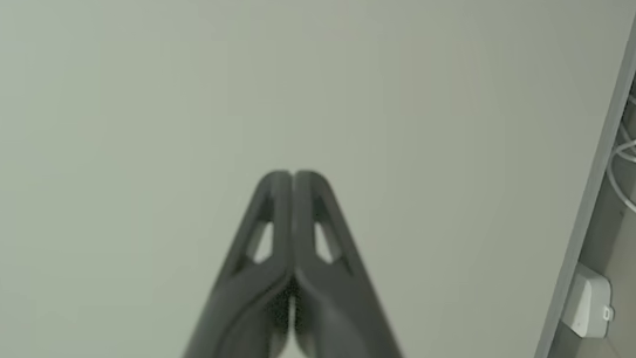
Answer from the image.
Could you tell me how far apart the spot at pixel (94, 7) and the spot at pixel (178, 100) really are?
5.3 inches
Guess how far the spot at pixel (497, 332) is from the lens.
34.6 inches
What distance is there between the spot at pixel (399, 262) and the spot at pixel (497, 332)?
8.3 inches
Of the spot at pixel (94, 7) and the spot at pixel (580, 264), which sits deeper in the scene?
the spot at pixel (580, 264)
